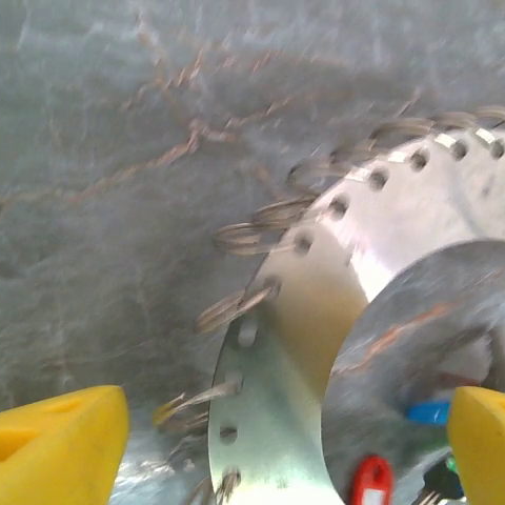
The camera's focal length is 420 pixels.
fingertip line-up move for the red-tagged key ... Right: 3.3 centimetres, down: 7.8 centimetres
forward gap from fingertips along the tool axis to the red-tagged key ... 3.5 centimetres
